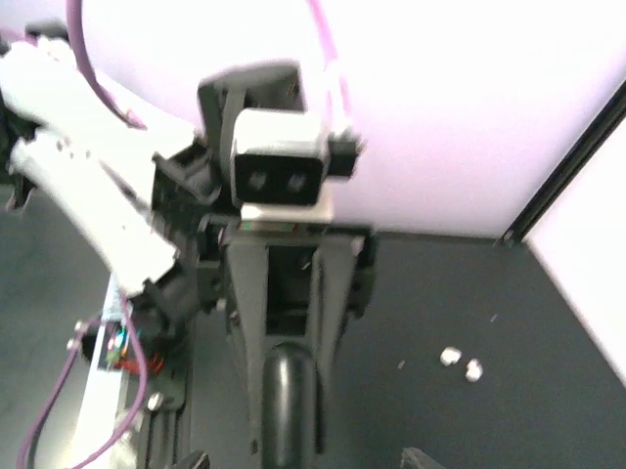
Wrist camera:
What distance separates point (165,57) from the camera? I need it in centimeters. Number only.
60.6
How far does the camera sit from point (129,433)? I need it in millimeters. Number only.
483
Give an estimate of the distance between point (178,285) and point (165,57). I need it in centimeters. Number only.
34.7
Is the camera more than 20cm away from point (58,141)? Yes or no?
Yes.
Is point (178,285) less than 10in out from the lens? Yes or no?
No.
